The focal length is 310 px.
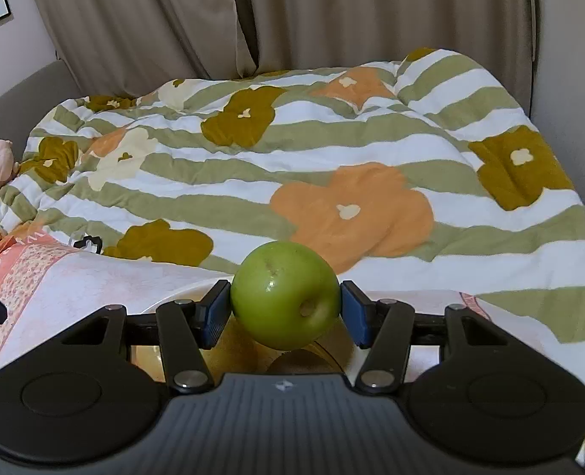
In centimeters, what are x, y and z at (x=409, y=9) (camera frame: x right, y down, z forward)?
(41.2, -76.5, 82.1)

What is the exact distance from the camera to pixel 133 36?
1074 mm

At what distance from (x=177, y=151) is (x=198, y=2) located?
56.3cm

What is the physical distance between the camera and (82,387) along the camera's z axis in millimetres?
48

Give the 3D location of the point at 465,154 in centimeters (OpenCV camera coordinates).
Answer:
(34.3, -15.6, 54.3)

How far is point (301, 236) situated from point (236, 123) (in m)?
0.452

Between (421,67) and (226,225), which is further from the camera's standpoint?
(421,67)

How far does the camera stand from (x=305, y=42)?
3.288 feet

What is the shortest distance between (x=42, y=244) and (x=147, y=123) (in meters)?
0.704

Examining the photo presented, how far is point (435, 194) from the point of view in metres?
0.492

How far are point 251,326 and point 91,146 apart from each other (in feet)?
3.855

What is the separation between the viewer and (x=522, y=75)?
80.0 centimetres

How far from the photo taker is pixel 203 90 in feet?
3.293

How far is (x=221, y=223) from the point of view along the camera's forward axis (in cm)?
57.3

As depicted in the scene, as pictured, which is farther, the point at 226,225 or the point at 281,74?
the point at 281,74

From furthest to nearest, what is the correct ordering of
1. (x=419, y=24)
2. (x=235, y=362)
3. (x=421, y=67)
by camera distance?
(x=419, y=24), (x=421, y=67), (x=235, y=362)

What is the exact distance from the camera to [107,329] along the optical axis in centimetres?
7.4

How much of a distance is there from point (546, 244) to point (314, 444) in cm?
47.4

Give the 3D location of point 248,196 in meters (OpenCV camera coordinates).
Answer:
(-0.084, -0.078, 0.599)

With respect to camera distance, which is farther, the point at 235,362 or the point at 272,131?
the point at 272,131

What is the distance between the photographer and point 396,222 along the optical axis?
48.4 centimetres

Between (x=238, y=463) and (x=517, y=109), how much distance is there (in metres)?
0.836

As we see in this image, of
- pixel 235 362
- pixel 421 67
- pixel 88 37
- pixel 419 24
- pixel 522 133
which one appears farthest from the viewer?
pixel 88 37
